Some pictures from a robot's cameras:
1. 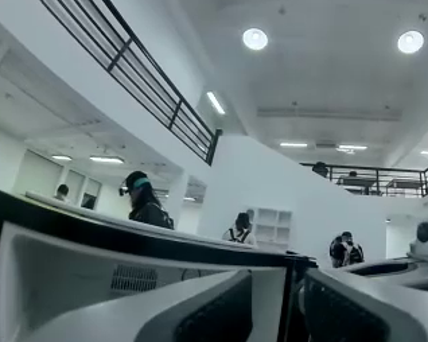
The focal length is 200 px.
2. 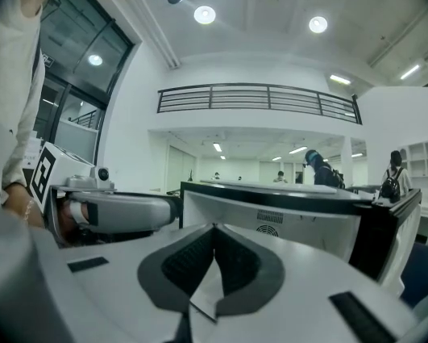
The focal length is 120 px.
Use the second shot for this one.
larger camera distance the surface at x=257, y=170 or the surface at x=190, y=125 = surface at x=257, y=170
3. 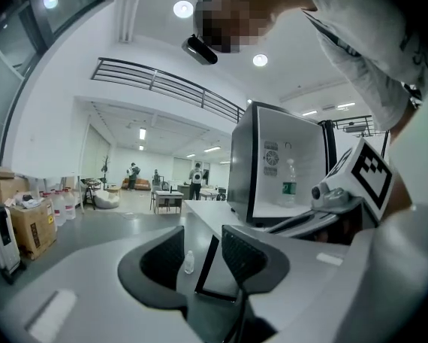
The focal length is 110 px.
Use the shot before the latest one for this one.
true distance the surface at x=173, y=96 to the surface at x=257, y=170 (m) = 5.16
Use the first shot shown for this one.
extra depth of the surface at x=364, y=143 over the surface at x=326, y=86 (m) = 1.39
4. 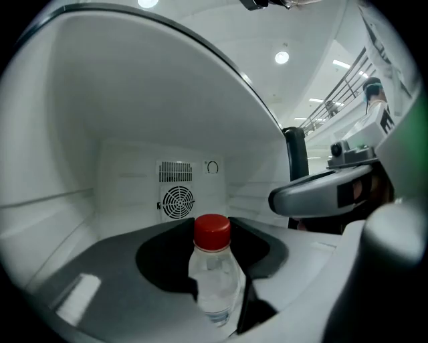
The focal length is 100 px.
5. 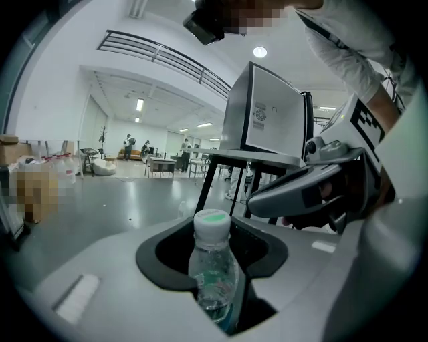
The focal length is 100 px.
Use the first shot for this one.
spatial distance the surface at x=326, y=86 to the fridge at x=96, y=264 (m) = 6.08
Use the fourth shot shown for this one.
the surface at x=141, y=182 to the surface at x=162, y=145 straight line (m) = 0.10
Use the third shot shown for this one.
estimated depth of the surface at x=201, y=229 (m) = 1.94
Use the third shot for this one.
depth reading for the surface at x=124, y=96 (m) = 1.74
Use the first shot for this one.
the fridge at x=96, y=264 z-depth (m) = 0.36
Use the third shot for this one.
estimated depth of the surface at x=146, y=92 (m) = 2.01
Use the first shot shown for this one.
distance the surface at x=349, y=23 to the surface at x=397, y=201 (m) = 4.68
